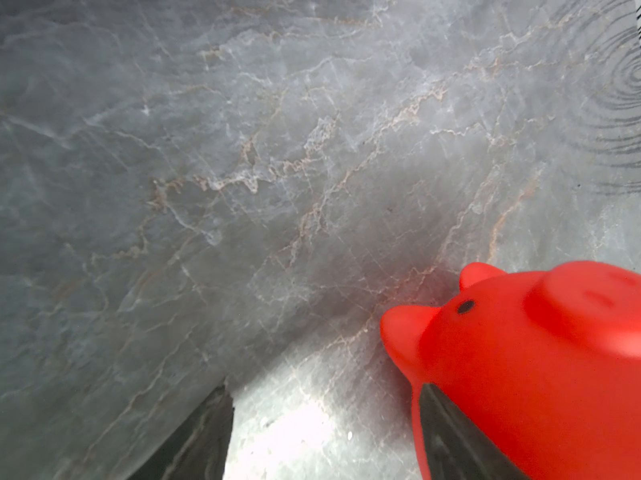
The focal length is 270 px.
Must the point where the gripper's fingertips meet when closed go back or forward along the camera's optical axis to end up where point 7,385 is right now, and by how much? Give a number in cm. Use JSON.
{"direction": "back", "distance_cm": 1.7}

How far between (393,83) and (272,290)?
119mm

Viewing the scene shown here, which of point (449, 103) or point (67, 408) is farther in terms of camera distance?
point (449, 103)

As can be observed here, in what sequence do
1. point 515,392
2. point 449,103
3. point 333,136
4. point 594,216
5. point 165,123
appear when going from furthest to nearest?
point 594,216 → point 449,103 → point 333,136 → point 165,123 → point 515,392

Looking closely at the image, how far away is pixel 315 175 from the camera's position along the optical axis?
123 mm

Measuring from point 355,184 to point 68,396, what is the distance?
128 mm

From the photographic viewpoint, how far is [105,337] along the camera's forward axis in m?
0.088

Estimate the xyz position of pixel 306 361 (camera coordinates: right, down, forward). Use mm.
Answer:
(-6, 50, 119)

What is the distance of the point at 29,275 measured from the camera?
0.265 ft

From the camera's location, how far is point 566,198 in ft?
0.744

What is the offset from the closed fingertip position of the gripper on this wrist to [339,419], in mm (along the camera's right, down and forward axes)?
(7, 28, 31)

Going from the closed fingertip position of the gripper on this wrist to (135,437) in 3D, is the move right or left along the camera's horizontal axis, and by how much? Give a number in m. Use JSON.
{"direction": "left", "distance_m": 0.064}

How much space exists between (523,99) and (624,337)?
192mm

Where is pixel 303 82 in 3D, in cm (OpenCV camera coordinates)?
(-0.8, -6.6, 12.1)

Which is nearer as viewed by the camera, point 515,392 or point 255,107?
point 515,392

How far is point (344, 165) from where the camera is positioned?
13.0cm

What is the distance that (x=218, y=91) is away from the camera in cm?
10.5

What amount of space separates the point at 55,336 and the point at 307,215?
0.092 m

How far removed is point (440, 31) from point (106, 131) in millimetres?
180

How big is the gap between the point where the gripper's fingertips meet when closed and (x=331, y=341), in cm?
3.1

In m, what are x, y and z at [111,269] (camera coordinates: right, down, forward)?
(-0.068, 0.009, 0.089)

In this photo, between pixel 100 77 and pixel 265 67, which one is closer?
pixel 100 77

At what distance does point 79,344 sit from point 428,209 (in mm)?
161

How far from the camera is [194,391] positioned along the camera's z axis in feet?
0.325

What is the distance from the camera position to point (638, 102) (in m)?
0.307

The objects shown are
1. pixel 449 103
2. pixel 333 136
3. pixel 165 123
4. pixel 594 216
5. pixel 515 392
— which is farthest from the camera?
pixel 594 216

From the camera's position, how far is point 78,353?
0.279ft
